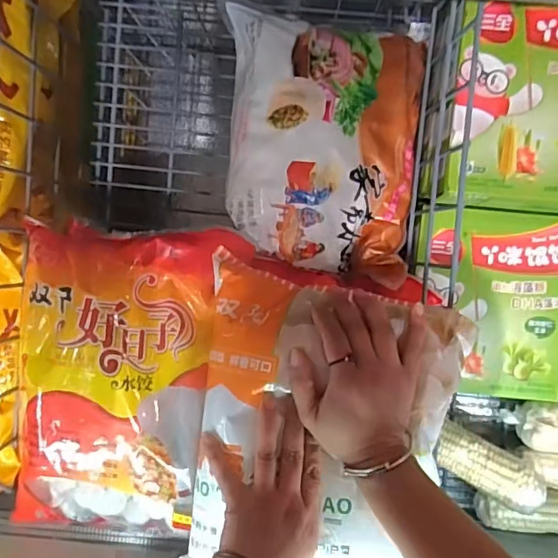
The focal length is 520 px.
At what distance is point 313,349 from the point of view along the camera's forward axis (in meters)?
0.434

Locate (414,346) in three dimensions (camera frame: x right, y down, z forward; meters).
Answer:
(0.113, 0.056, 0.433)

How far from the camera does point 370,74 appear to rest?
0.545 m

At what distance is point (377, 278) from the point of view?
552mm

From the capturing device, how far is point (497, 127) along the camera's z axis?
509mm

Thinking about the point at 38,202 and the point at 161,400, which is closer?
the point at 161,400

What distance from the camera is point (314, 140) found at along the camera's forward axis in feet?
1.740

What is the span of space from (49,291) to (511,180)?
0.456m

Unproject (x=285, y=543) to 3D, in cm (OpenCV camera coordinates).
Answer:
(0.5, 20.8, 40.4)

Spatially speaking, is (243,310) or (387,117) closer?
(243,310)

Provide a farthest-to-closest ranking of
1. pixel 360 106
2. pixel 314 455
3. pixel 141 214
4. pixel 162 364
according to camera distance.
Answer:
pixel 141 214, pixel 360 106, pixel 162 364, pixel 314 455

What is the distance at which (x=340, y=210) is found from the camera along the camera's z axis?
550 millimetres

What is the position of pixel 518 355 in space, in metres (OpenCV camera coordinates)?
(0.268, 0.086, 0.583)

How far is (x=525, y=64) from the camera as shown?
1.656 ft

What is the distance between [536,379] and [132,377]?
438mm

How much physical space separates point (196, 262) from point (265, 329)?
0.104 metres

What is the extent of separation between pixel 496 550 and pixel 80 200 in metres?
0.602

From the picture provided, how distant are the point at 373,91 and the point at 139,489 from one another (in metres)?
0.457

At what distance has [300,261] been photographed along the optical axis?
0.563 metres

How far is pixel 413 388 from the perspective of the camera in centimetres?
43.7

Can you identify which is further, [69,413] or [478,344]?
[478,344]

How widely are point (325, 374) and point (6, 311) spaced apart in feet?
1.268

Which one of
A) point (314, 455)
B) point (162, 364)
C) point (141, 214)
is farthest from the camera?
point (141, 214)
